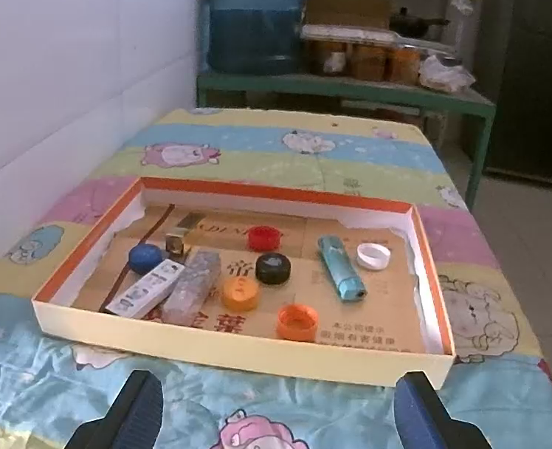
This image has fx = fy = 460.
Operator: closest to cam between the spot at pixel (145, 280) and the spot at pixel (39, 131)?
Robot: the spot at pixel (145, 280)
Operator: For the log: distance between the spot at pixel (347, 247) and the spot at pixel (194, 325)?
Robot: 177mm
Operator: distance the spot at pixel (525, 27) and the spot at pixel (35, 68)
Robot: 2083mm
